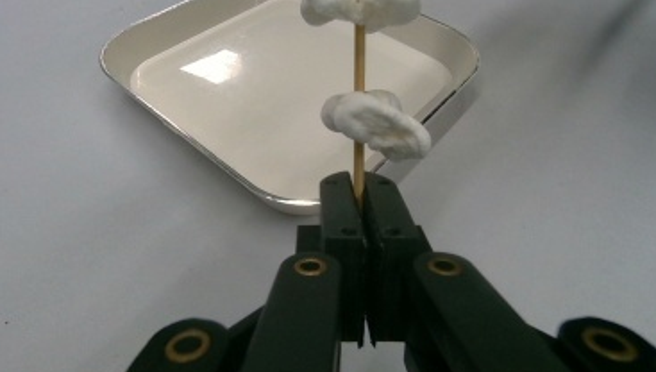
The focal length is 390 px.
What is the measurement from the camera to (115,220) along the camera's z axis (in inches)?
5.78

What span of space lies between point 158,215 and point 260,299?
0.054 m

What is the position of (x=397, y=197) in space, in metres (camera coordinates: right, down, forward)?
(0.016, 0.003, 0.091)

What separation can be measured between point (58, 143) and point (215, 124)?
0.070 metres

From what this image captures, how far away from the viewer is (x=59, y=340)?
119 millimetres

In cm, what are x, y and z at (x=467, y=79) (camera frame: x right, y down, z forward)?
(6.7, -5.1, 18.7)

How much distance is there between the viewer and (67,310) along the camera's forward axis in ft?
0.411

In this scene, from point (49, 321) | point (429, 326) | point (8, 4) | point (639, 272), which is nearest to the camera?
point (429, 326)

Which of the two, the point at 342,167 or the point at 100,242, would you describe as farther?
the point at 342,167

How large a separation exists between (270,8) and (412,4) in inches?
6.92

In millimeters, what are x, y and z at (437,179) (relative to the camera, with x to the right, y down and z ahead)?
(48, -3, 172)

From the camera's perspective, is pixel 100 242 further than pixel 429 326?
Yes

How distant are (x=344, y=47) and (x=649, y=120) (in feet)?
0.545

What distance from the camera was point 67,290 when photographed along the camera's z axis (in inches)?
5.09

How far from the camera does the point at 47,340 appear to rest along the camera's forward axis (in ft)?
0.391

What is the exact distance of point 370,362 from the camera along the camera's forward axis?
123 mm

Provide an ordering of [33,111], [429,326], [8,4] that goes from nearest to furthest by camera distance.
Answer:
[429,326]
[33,111]
[8,4]

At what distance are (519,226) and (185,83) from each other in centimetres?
17.0

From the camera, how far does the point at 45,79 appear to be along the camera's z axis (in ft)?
0.635

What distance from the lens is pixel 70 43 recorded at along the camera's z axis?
214 mm

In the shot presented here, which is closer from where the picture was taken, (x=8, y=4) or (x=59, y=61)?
(x=59, y=61)

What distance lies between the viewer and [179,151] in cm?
17.1
